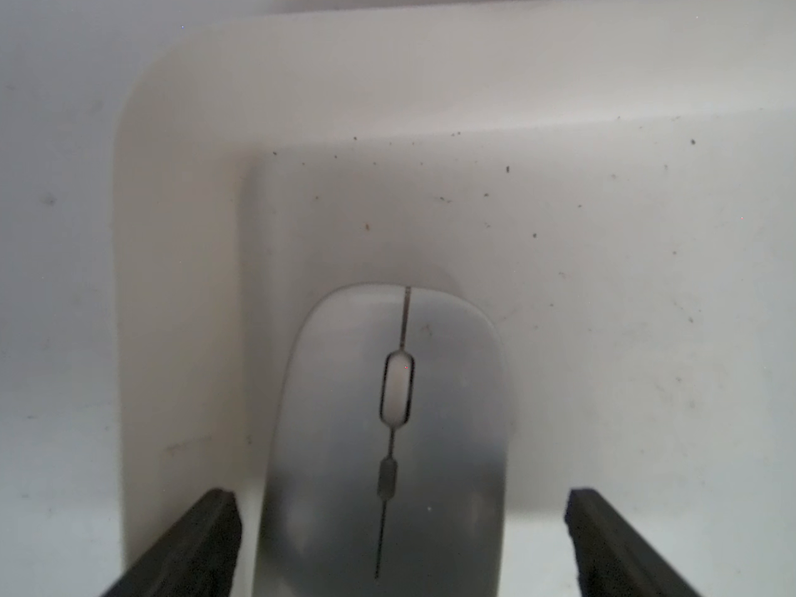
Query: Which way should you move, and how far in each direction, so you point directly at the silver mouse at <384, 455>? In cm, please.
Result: left: 0.5 cm, up: 0.7 cm
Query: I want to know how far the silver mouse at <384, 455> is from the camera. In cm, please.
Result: 9.8 cm
